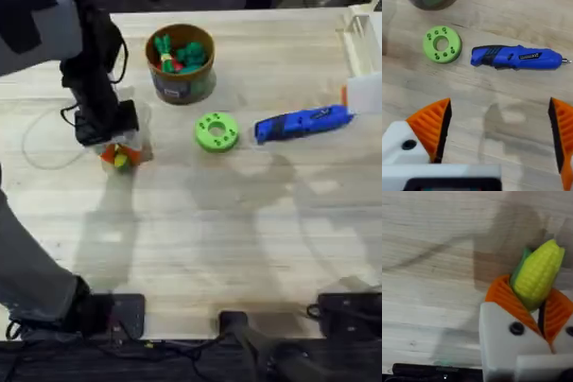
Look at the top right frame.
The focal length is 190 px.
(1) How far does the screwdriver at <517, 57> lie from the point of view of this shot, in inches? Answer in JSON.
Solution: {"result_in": 16.7}
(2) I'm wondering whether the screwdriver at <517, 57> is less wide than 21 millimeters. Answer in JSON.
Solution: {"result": false}
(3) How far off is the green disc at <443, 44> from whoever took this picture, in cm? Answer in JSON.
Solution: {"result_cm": 47.2}
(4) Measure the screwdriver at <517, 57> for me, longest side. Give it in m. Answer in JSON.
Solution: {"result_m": 0.203}
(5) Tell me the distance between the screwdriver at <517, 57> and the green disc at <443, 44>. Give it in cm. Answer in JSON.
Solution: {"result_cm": 18.6}
